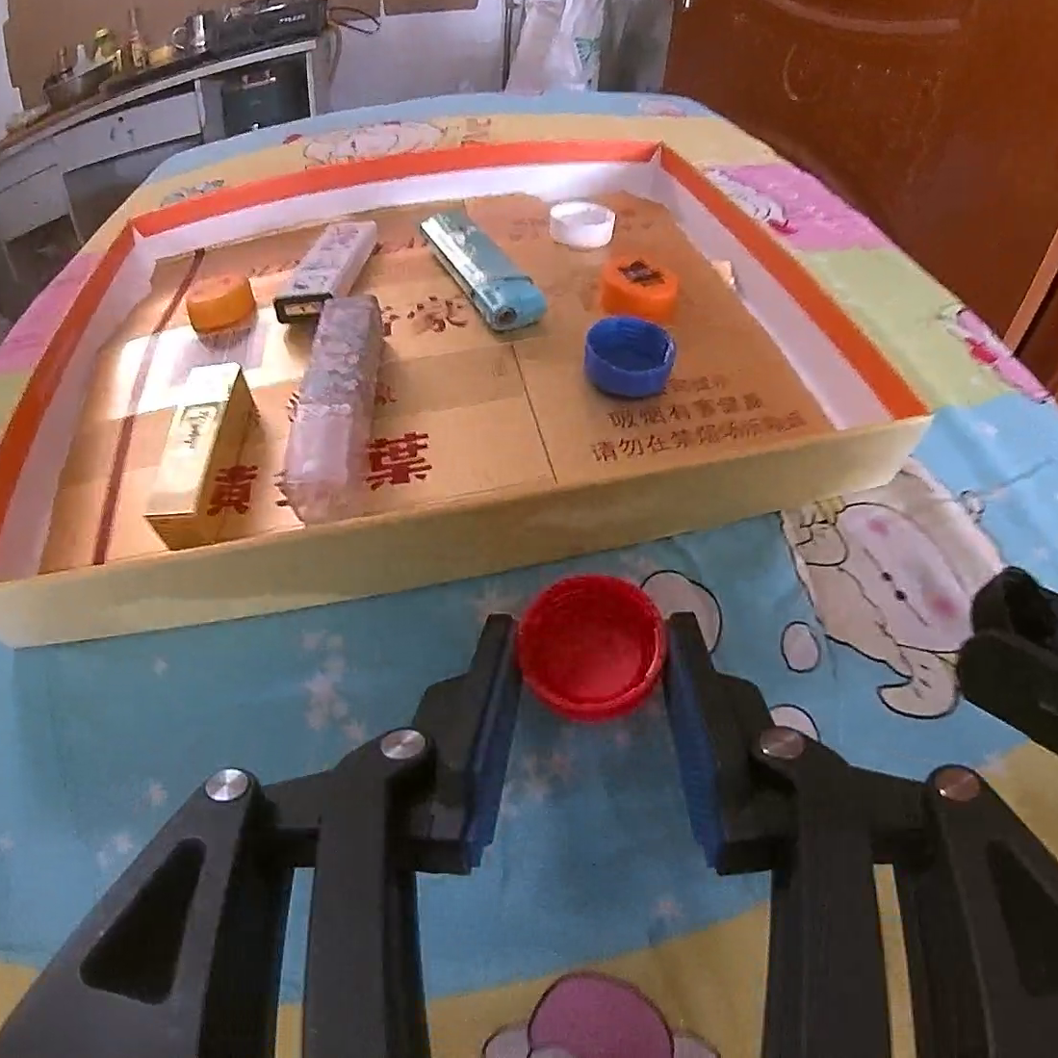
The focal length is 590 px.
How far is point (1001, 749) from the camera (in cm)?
12.4
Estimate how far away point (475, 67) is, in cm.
165.2
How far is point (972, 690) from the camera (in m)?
0.111
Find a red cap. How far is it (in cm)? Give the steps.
Position in the image: (592, 660)
Edge pixels: (591, 574), (591, 722)
Size in the image = 722 − 574 = 148 px
Real size ≈ 3.1 cm
Distance = focal length × real size ÷ size in the image = 590 × 3.1 ÷ 148 = 12.4 cm
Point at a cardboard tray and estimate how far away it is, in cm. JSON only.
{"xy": [446, 568], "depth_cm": 14.0}
